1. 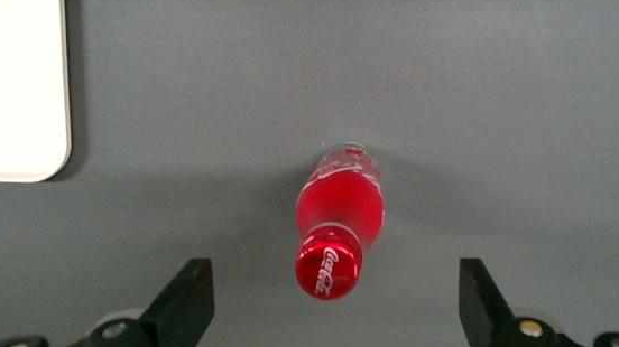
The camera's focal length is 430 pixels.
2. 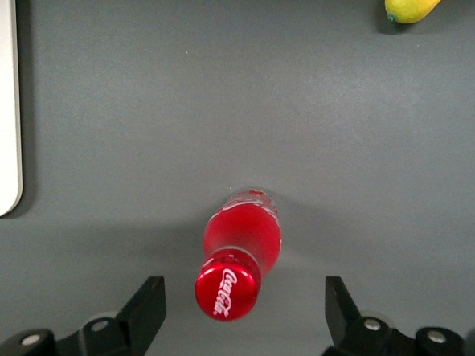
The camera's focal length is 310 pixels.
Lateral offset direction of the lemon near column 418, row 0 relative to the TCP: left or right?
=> right
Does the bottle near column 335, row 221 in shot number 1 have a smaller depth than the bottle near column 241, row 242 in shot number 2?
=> no
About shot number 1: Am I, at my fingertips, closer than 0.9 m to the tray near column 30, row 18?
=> yes
